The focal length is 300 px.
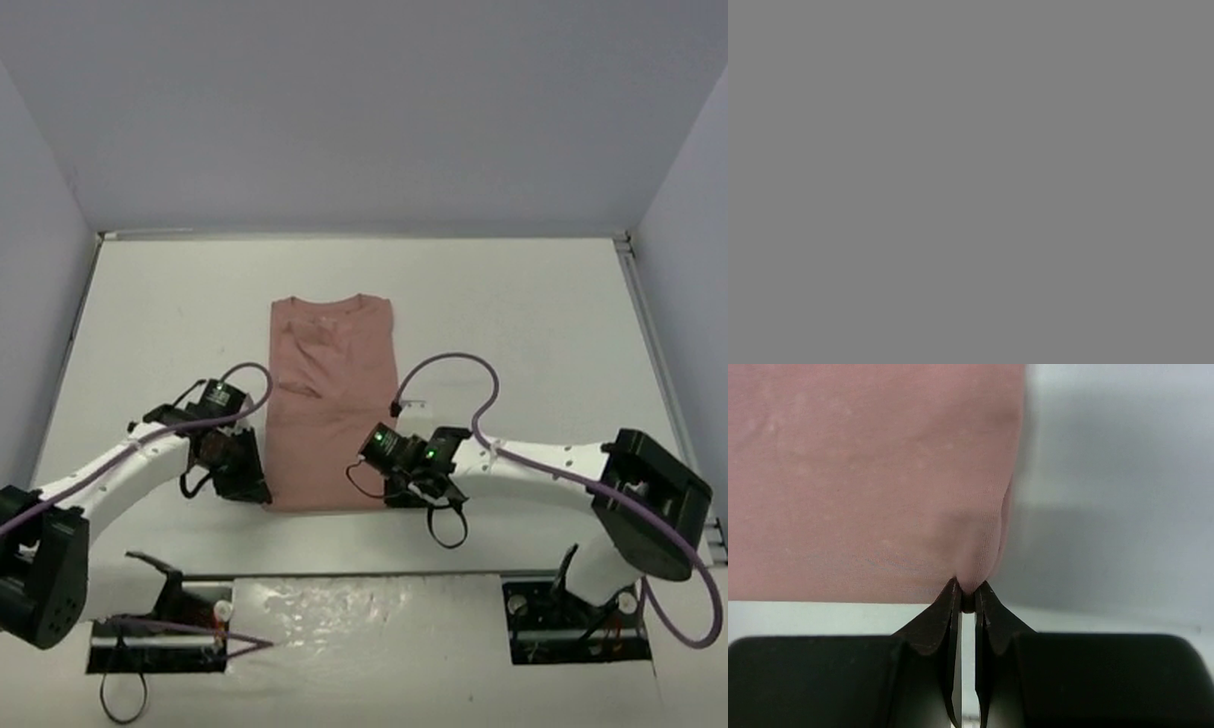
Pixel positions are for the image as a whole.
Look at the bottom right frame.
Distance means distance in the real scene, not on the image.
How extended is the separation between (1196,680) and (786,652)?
4.4cm

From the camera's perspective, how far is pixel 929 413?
4.66 inches

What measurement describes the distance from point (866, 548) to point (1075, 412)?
11.2 centimetres

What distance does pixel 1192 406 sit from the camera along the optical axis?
115 millimetres

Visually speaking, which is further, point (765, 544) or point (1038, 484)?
point (765, 544)

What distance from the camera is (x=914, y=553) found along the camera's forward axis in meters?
0.144

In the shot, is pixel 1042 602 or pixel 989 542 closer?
pixel 989 542

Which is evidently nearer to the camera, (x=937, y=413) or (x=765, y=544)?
(x=937, y=413)

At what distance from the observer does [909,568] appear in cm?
14.7

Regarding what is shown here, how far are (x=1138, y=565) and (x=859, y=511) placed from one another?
13.7 cm

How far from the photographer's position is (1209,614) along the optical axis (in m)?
0.151

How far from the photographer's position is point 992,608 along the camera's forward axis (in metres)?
0.102

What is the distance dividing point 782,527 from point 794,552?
0.045 feet

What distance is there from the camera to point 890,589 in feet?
0.507

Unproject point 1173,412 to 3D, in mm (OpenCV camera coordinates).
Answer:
(81, -52, 116)

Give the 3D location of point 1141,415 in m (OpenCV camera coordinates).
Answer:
(0.069, -0.052, 0.118)

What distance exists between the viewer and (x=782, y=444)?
13.4 cm
